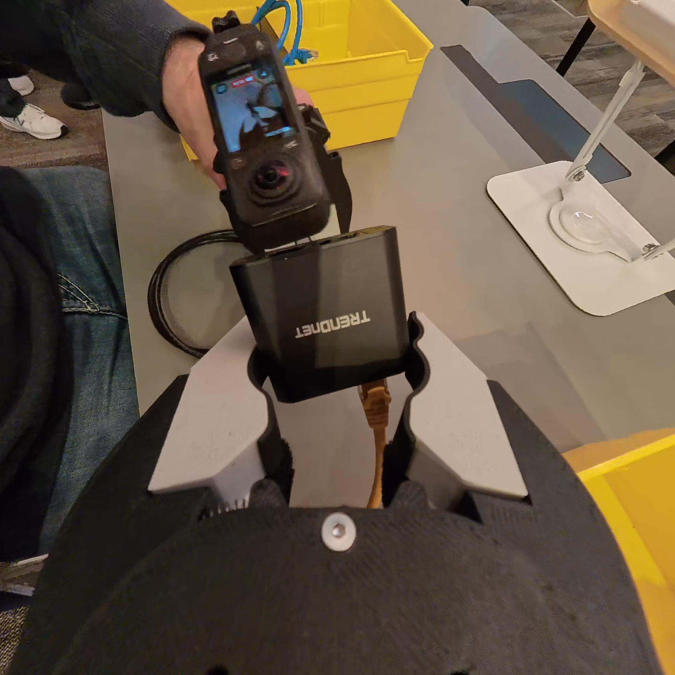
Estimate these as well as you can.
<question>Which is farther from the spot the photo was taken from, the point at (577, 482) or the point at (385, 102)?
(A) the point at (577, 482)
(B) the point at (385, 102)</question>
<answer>B</answer>
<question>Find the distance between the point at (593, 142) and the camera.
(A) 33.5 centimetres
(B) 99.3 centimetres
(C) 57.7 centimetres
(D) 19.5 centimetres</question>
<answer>A</answer>
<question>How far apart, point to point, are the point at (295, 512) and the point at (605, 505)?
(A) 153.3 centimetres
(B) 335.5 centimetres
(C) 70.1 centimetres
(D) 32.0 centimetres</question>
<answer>D</answer>
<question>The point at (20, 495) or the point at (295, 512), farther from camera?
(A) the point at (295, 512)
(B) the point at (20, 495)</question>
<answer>B</answer>
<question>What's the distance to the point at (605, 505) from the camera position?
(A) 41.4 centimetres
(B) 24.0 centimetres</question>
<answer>B</answer>
